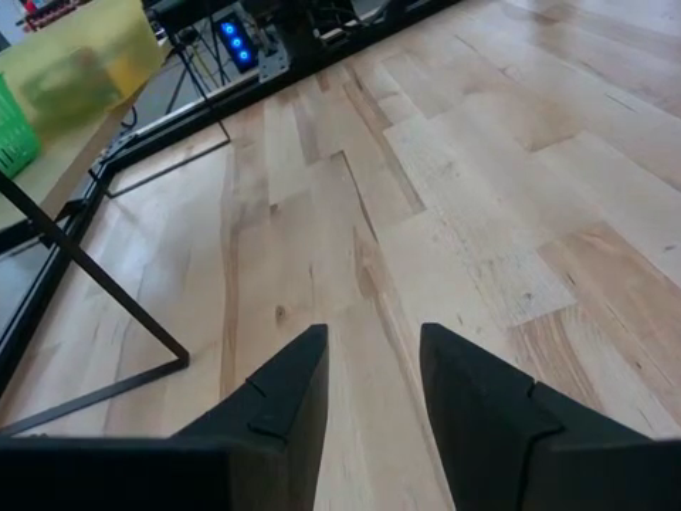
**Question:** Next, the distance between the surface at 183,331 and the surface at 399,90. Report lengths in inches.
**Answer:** 14.1 in

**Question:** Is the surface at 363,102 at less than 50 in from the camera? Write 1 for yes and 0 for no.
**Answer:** 1

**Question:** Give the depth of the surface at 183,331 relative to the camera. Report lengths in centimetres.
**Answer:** 36.1 cm

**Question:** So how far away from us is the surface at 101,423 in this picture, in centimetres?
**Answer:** 32.1 cm

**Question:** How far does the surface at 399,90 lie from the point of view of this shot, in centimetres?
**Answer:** 53.0 cm

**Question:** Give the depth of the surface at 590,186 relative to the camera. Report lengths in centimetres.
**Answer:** 29.8 cm

